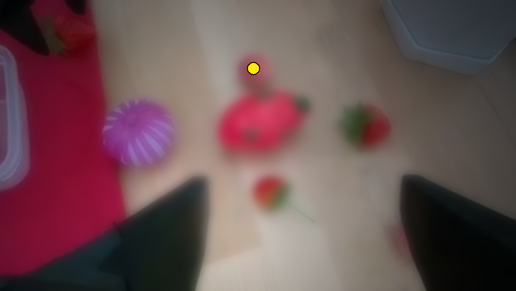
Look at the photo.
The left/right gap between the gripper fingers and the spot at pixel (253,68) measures 2.1 cm to the left.
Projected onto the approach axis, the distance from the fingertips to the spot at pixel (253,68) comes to 25.3 cm.
